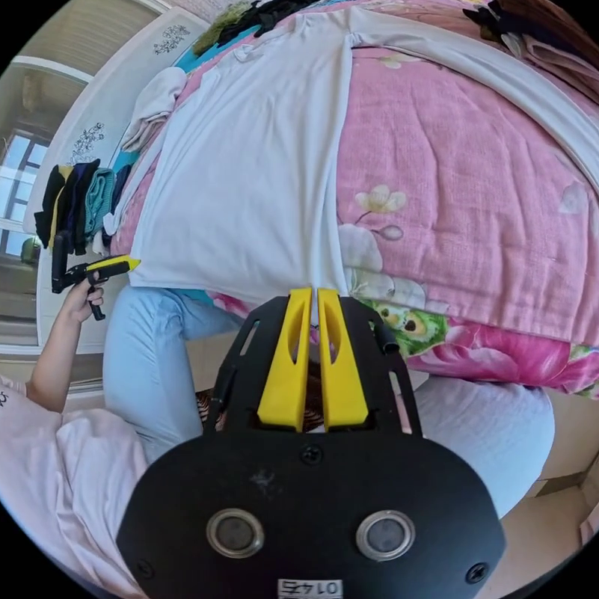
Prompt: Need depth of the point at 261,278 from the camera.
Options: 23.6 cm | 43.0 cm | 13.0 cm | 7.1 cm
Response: 23.6 cm

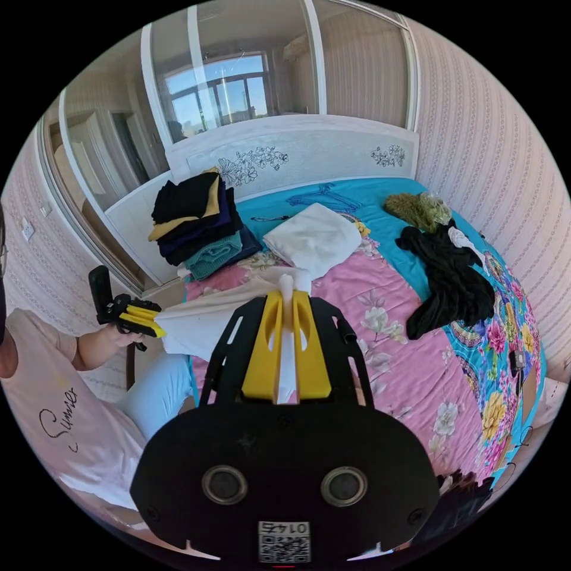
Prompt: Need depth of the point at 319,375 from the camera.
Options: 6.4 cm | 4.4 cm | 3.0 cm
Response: 6.4 cm

